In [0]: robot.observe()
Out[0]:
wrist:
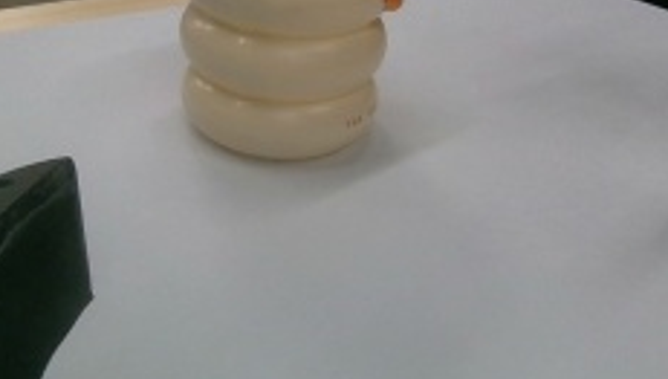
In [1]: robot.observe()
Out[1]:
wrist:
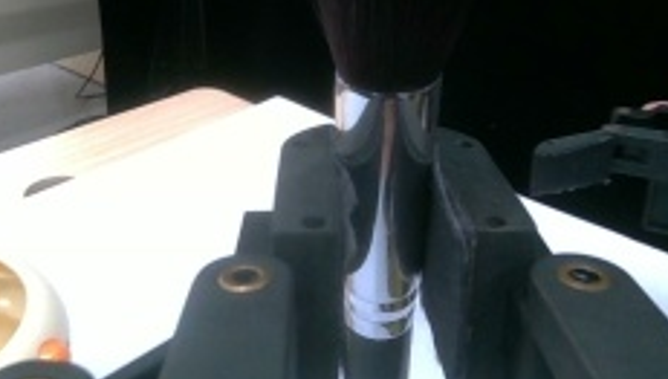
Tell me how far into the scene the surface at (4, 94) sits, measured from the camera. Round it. ~1.87 meters.
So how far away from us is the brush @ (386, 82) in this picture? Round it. ~0.08 meters.
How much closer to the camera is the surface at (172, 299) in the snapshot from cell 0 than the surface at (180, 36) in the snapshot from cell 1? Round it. 1.27 meters.
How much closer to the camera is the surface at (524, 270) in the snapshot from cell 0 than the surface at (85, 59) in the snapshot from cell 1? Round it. 1.75 meters.
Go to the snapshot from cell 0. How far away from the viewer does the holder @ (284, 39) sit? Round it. ~0.27 meters.
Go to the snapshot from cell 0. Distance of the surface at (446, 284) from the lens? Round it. ~0.25 meters.
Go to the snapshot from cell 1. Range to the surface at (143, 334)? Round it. ~0.35 meters.
